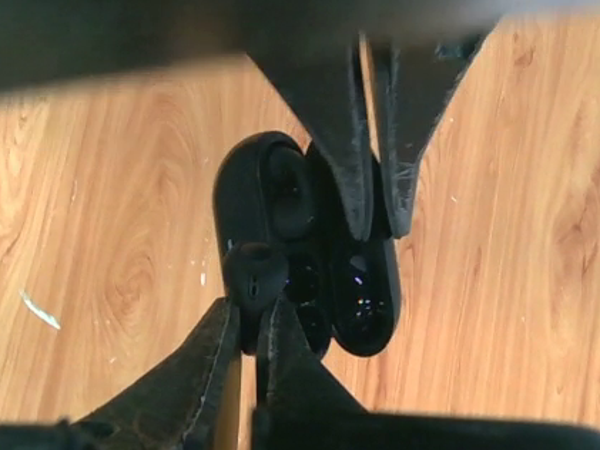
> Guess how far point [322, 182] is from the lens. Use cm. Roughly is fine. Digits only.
17
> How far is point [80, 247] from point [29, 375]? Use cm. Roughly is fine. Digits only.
8
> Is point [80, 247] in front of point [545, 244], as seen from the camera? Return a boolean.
true
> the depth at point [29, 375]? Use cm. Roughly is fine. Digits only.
37
